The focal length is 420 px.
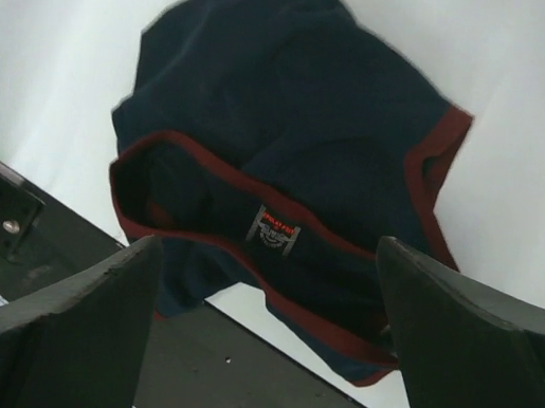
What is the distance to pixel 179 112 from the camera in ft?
1.194

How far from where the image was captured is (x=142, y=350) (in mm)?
130

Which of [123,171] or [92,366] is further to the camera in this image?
[123,171]

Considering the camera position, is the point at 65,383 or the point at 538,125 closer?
the point at 65,383

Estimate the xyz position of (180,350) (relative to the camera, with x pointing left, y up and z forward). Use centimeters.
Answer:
(8.6, -13.6, 38.6)

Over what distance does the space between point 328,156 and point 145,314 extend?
0.225 meters

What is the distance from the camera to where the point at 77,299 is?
8.9 cm

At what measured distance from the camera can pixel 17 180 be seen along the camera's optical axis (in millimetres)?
457

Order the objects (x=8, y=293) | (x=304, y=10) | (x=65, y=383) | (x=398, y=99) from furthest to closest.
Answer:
1. (x=8, y=293)
2. (x=304, y=10)
3. (x=398, y=99)
4. (x=65, y=383)

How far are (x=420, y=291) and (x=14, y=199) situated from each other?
0.467m

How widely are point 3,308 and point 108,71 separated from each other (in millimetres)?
422

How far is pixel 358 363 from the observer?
30.2cm

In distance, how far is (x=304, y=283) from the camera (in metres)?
0.338

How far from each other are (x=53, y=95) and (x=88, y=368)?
45.7cm

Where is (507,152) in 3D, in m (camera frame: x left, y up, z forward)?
(-0.197, 0.043, 0.343)

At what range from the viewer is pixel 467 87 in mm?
358

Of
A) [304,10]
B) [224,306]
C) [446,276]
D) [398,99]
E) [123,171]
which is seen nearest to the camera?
[446,276]

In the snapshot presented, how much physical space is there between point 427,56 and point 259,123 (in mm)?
167

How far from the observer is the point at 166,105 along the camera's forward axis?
36.6 centimetres

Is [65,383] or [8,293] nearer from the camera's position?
[65,383]

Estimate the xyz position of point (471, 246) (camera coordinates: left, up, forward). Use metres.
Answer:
(-0.165, -0.035, 0.341)

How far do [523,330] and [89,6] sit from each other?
0.537m

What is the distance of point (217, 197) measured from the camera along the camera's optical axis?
361 mm
